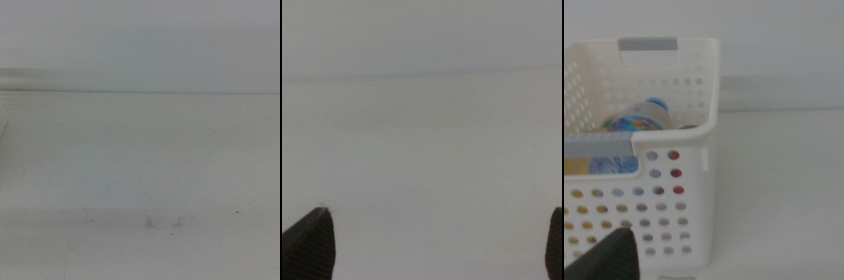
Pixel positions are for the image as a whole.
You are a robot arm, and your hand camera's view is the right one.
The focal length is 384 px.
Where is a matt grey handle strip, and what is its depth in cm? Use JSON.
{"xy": [647, 44], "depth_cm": 47.7}
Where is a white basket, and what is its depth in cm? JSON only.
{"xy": [683, 153], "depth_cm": 26.4}
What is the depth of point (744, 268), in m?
0.344
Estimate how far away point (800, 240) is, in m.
0.373
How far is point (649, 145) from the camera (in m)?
0.254
